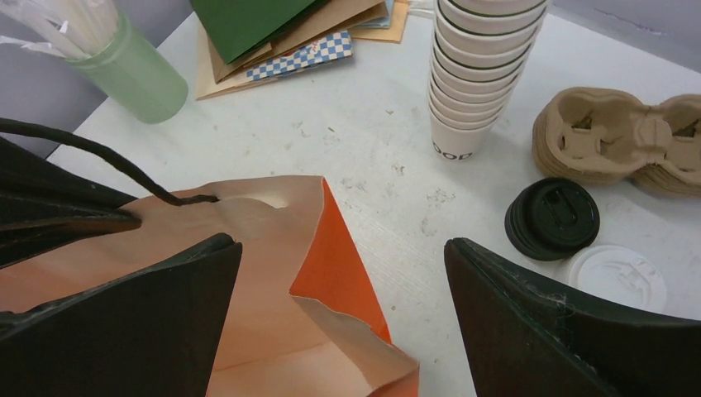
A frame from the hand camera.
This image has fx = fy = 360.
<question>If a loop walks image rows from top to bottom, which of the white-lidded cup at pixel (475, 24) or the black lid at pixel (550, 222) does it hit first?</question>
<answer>The white-lidded cup.</answer>
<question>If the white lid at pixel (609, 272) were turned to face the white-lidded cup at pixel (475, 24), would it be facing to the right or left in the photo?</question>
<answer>Left.</answer>
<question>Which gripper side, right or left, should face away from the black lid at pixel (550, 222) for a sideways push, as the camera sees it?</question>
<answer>Left.</answer>
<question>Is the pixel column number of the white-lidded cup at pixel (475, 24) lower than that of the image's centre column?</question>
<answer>No.</answer>
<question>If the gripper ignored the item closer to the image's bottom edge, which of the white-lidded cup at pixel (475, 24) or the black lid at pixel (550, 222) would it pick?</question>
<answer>The white-lidded cup.</answer>
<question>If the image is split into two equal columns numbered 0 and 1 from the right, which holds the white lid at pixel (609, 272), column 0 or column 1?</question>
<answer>Column 0.</answer>
